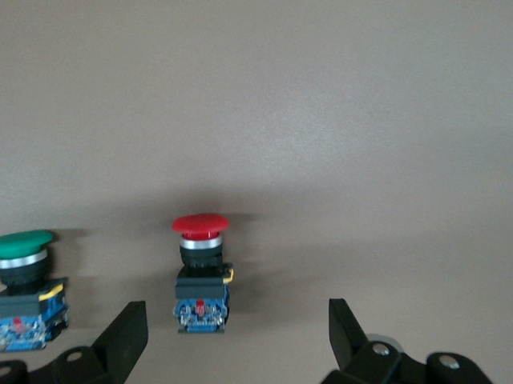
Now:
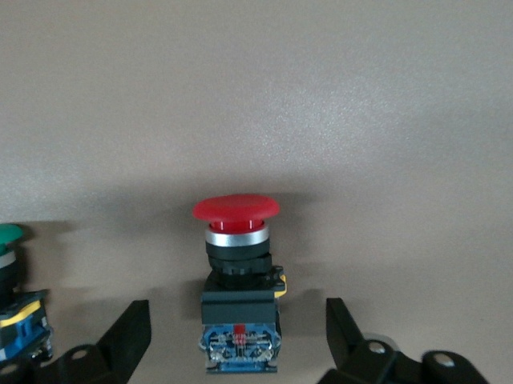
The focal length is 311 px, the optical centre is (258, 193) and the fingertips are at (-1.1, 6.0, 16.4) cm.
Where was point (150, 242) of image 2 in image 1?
[142, 244]
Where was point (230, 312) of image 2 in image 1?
[194, 292]
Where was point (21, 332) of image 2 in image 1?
[50, 305]
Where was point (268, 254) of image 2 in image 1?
[220, 254]
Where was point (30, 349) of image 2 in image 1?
[55, 318]
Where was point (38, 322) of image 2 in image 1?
[60, 300]
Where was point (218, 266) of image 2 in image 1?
[187, 261]
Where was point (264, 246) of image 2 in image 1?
[217, 249]
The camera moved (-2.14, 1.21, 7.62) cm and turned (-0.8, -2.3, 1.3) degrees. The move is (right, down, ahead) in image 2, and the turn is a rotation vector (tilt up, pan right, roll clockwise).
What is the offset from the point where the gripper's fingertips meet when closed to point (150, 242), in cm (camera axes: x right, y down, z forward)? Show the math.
Match in image 1: (142, 244)
Lens distortion: small
With the camera's turn undone = (142, 244) rotated by (0.8, 2.3, -1.3) degrees = (157, 241)
Disparity in x = 157 - 150 = 7 px, too small to triangulate
Depth by eye ≈ 16.4 cm
Right of the camera = (x - centre x) · depth / focal length = (150 - 258) · 16.4 / 311 = -5.7 cm
Down from the camera = (y - centre y) · depth / focal length = (242 - 193) · 16.4 / 311 = 2.6 cm
Offset = (right, down, depth) - fingertips = (-5.7, 2.6, 16.4) - (-1.1, 6.0, 16.4) = (-4.6, -3.4, 0.0) cm
Between the fingers? no
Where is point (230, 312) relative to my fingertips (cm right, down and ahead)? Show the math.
Match in image 1: (194, 292)
Lens distortion: small
With the camera's turn undone = (194, 292) rotated by (0.8, 2.3, -1.3) degrees = (209, 288)
Disparity in y = 288 - 312 = -24 px
Pixels from centre = 288 - 193 = 95 px
Depth = (focal length · move down - pixels from centre · move ahead) / disparity = (311 · 1.21 - 95 · 7.62) / (-24) = (376.31 - 723.9) / (-24) = -347.59 / (-24) = 14.5 cm
Right of the camera = (x - centre x) · depth / focal length = (230 - 258) · 14.5 / 311 = -1.3 cm
Down from the camera = (y - centre y) · depth / focal length = (312 - 193) · 14.5 / 311 = 5.5 cm
Offset = (right, down, depth) - fingertips = (-1.3, 5.5, 14.5) - (-1.1, 6.0, 16.4) = (-0.2, -0.5, -1.9) cm
Between the fingers? yes
